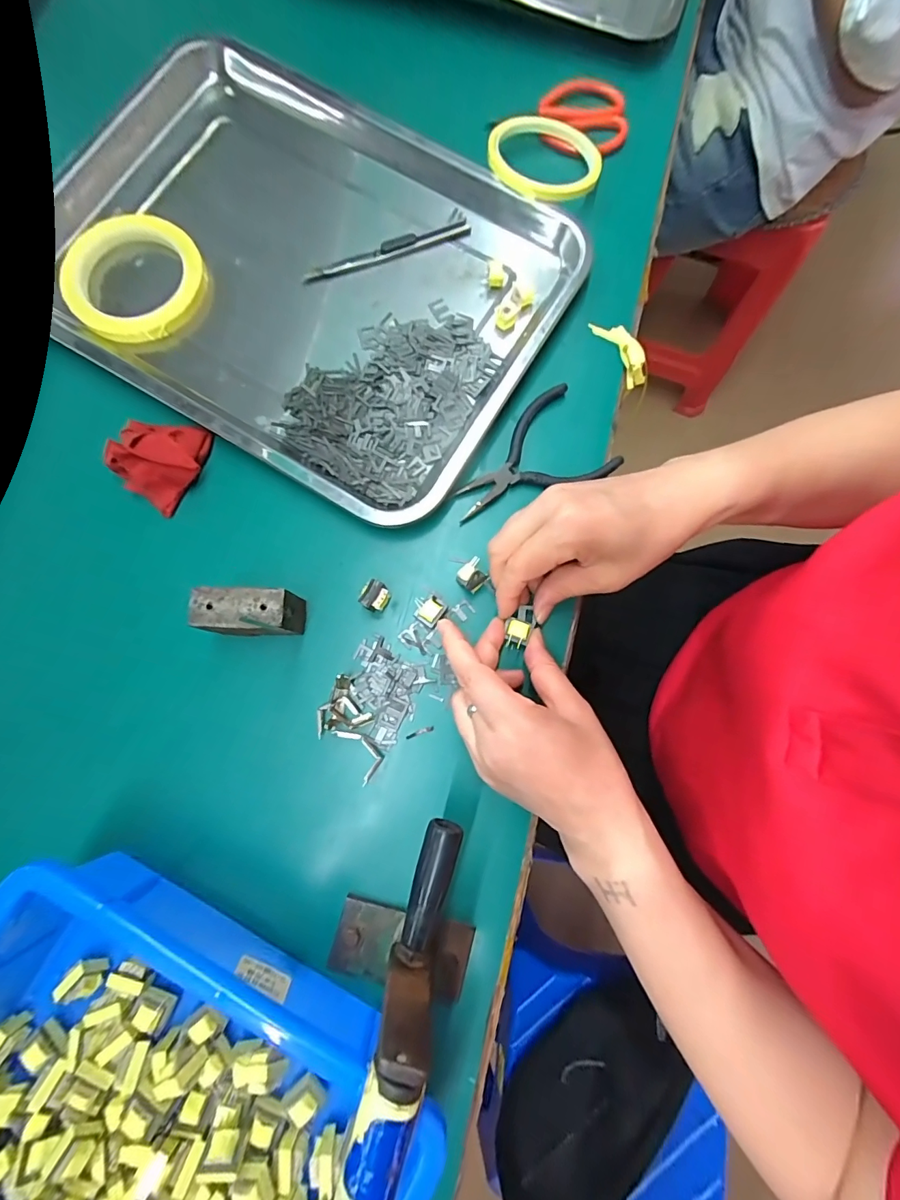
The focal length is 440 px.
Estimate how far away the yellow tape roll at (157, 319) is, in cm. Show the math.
Edge pixels: (58, 279), (208, 279)
Real size across the view ≈ 11.6 cm
Apparent size = 208 - 58 = 150 px
Distance = focal length × real size / apparent size = 440 × 11.6 / 150 = 34.0 cm
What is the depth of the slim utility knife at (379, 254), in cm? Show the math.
Edge pixels: (303, 281), (469, 224)
Real size across the view ≈ 14.2 cm
Apparent size = √((469 - 303)² + (281 - 224)²) = 176 px
Distance = focal length × real size / apparent size = 440 × 14.2 / 176 = 35.5 cm
